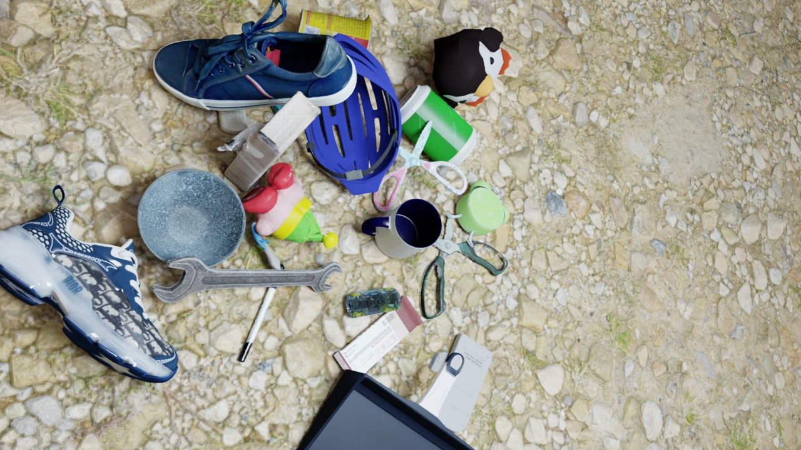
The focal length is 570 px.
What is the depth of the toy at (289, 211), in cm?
83.5
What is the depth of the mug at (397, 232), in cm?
90.7
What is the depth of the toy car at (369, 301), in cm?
90.1
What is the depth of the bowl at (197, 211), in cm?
77.8
